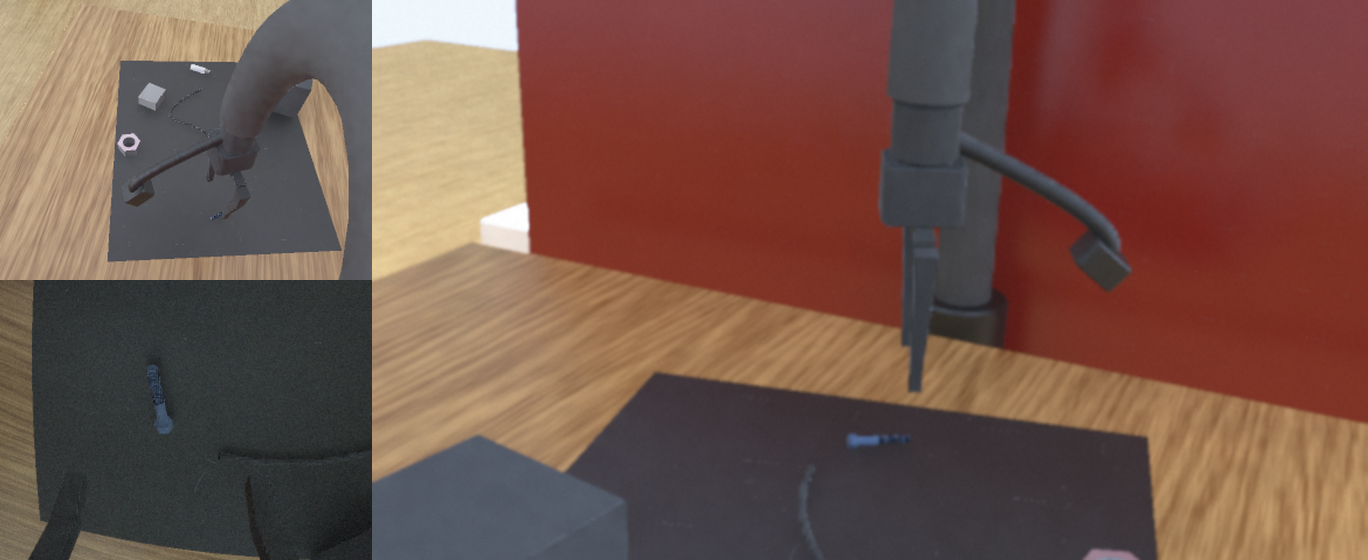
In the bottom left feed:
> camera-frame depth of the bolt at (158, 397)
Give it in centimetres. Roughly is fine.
approximately 19 centimetres
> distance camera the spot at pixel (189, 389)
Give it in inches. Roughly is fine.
approximately 8 inches
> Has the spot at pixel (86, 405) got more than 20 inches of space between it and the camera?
nope
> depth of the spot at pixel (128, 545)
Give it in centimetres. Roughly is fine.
approximately 36 centimetres
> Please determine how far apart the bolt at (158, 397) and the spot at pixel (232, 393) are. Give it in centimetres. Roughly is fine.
approximately 4 centimetres
